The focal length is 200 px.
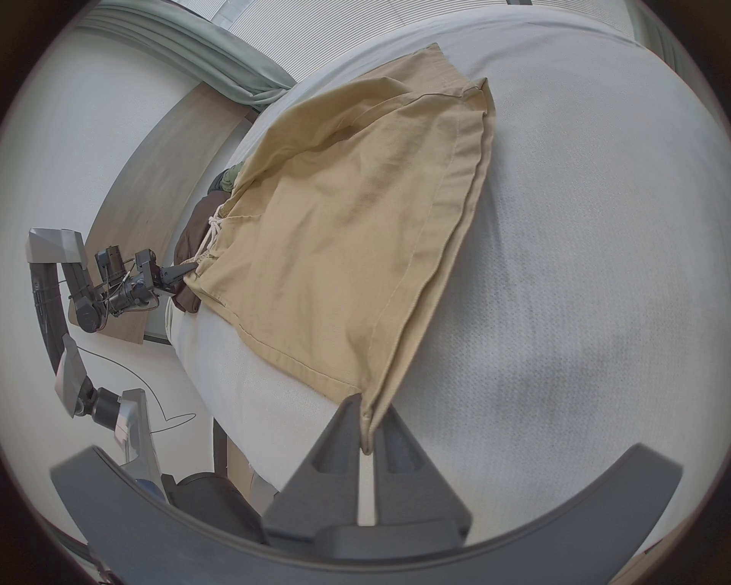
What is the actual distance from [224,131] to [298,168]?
1.197 metres

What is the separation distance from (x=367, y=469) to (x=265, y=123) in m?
1.098

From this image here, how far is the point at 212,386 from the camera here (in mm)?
228

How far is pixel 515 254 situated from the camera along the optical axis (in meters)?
0.084

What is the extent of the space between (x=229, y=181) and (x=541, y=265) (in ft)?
2.115

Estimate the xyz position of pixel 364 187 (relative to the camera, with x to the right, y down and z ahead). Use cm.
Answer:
(-0.1, -7.8, 13.6)

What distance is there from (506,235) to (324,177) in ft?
0.543

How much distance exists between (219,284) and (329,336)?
207 millimetres

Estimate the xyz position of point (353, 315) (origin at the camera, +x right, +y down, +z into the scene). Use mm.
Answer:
(-7, 13, 116)

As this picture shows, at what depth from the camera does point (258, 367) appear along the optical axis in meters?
0.172

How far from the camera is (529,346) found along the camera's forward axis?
7.1 centimetres

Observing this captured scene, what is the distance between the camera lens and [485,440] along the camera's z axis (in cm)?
6.9

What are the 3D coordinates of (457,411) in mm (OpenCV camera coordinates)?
(44, 56, 80)

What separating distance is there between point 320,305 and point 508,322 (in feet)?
0.364

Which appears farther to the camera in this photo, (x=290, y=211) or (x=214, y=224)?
(x=214, y=224)

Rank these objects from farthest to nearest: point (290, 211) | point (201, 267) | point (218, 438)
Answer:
point (218, 438), point (201, 267), point (290, 211)

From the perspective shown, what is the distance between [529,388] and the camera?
6.6 centimetres

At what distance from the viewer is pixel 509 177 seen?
0.305ft

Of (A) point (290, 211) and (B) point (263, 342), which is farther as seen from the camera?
(A) point (290, 211)

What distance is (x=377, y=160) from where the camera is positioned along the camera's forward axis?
0.434ft

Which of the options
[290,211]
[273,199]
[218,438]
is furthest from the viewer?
[218,438]

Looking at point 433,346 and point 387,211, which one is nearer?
point 433,346

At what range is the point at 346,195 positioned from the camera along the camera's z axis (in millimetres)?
146
